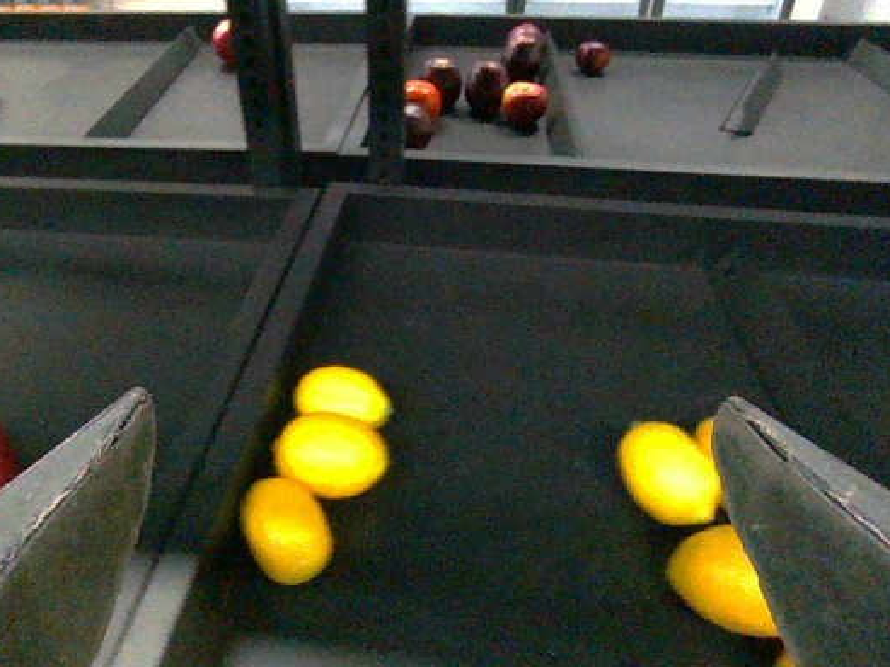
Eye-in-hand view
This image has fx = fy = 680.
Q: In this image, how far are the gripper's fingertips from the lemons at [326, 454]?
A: 44.3 centimeters
